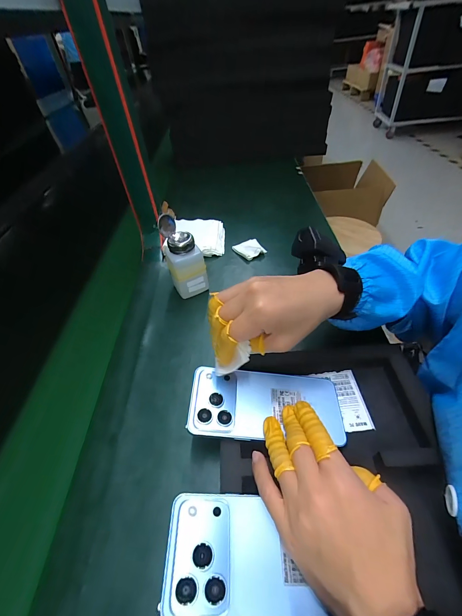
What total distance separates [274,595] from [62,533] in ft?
0.652

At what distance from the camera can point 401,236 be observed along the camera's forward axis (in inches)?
74.48

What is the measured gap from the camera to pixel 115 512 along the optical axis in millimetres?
272

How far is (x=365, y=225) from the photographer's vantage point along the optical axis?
110.9 centimetres

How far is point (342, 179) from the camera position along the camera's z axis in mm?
1384

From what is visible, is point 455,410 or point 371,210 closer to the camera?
point 455,410

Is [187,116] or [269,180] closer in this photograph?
[269,180]

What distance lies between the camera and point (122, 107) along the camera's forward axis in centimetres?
40.0

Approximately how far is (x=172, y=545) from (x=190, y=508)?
2.6 cm

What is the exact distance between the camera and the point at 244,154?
100.1cm

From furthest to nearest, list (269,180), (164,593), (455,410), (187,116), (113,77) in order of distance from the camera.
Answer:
1. (187,116)
2. (269,180)
3. (113,77)
4. (455,410)
5. (164,593)

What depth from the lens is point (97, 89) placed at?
38.7cm

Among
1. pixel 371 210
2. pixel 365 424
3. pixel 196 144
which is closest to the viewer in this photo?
pixel 365 424

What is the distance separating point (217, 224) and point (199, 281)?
0.199 meters

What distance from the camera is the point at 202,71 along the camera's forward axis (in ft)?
2.320

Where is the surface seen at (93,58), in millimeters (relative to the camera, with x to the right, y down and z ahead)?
(-177, -322, 363)

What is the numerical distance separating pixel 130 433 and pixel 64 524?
0.094m

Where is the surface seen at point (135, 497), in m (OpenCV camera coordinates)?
(-0.095, 0.188, 0.280)

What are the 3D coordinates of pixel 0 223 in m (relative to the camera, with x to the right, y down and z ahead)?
(-1.121, -0.411, 1.368)

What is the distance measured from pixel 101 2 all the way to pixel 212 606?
2.026ft

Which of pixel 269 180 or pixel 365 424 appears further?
pixel 269 180

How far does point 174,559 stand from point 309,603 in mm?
103

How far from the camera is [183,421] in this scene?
327 millimetres
